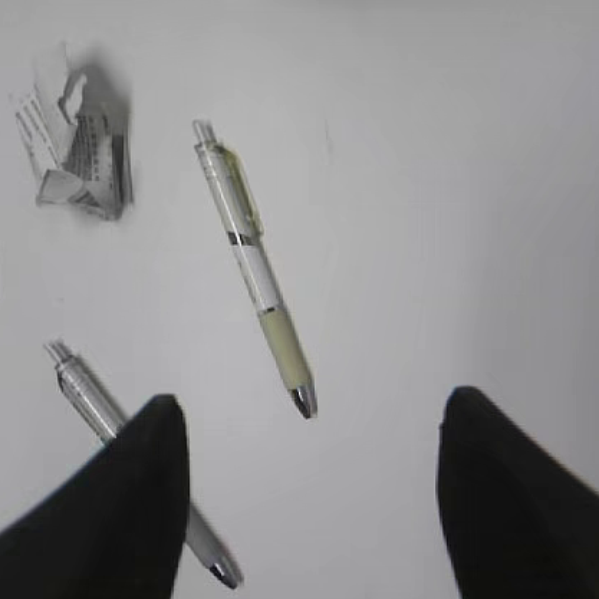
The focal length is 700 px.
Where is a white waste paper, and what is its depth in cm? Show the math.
Pixel: (78, 154)
Edge pixels: (51, 50), (92, 213)
Size in the image = √((92 - 51)² + (213 - 50)²) = 168 px
Real size ≈ 7.4 cm
Depth = focal length · real size / size in the image = 700 · 7.4 / 168 = 30.8 cm
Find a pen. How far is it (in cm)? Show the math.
Pixel: (221, 167)
Edge pixels: (204, 120), (314, 415)
Size in the image = √((314 - 204)² + (415 - 120)²) = 315 px
Real size ≈ 14.5 cm
Depth = focal length · real size / size in the image = 700 · 14.5 / 315 = 32.2 cm
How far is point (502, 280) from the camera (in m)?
0.312
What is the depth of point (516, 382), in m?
0.315
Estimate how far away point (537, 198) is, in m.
0.307
